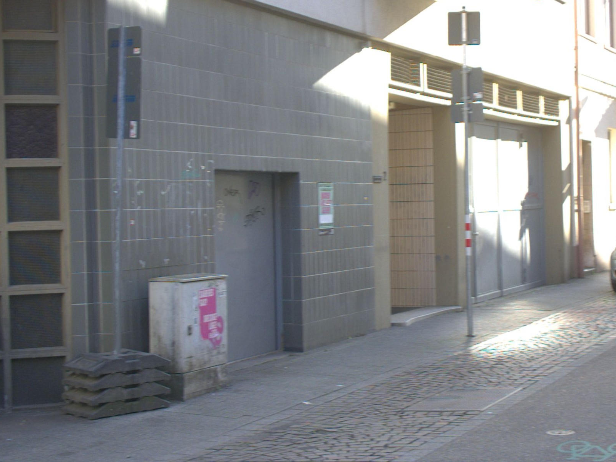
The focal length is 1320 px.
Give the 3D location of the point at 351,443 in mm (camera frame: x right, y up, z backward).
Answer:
(299, -1449, -9061)

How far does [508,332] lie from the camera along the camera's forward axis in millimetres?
16507

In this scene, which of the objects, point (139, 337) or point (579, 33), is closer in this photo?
point (139, 337)

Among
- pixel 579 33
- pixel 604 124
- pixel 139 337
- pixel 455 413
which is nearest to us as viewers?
pixel 455 413

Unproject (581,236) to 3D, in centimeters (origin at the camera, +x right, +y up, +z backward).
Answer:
(535, -11, -2578)

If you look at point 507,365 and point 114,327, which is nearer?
point 114,327

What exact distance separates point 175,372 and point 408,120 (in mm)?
9297

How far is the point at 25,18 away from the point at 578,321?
9737 mm

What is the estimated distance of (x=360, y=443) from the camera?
9005 millimetres

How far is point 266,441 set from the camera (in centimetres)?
948

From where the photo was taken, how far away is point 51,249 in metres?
10.7

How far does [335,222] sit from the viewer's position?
1469 cm

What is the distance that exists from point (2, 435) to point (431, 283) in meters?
10.6

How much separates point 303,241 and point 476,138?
20.3ft

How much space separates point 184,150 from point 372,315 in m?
4.69

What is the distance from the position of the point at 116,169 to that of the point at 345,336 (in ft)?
16.3

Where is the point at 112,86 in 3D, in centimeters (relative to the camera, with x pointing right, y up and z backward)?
(-159, 116, -1067)

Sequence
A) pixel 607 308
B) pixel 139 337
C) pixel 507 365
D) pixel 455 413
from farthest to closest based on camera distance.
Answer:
pixel 607 308 → pixel 507 365 → pixel 139 337 → pixel 455 413

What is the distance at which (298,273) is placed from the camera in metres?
14.1

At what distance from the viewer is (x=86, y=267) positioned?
10615mm

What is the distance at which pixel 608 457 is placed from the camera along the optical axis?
795 centimetres

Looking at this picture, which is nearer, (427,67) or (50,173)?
(50,173)

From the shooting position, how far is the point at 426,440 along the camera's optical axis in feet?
30.0
